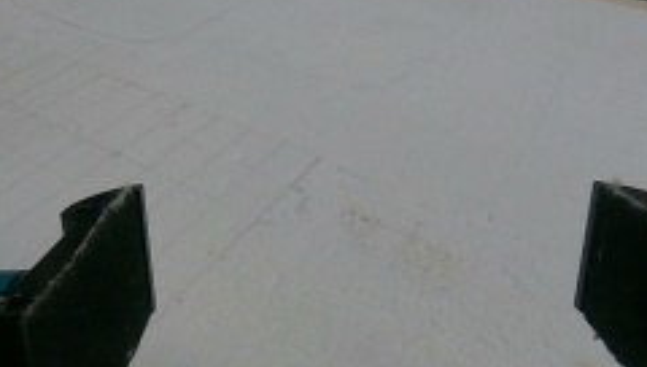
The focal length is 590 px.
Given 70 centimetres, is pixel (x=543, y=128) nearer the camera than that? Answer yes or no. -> yes
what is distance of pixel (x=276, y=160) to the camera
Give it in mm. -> 260
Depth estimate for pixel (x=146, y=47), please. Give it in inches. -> 13.3
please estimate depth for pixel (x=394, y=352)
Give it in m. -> 0.186
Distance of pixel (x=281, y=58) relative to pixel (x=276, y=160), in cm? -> 9.6
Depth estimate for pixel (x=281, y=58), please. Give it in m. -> 0.334
